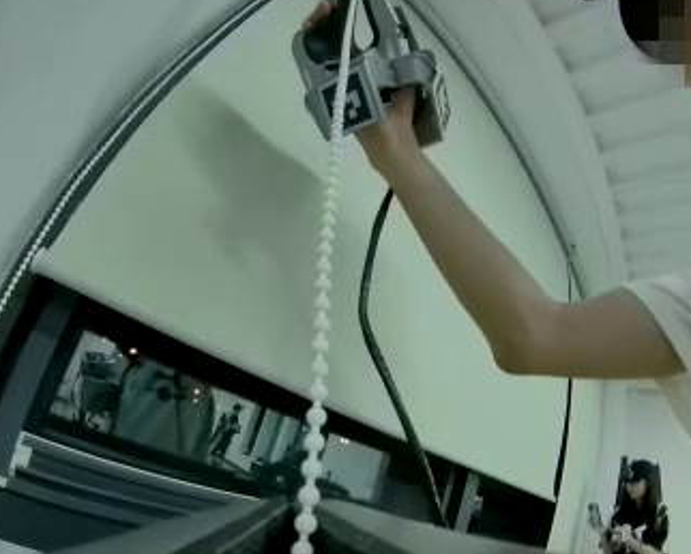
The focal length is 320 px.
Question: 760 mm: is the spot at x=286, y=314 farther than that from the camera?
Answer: No

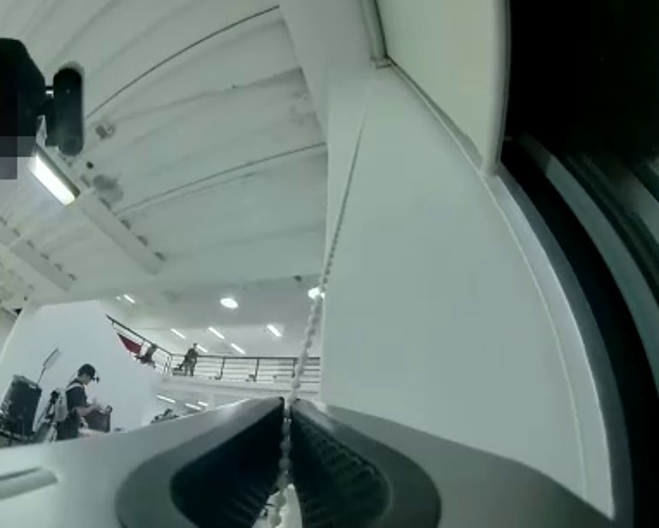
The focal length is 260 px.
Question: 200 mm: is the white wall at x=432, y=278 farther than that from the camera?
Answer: Yes

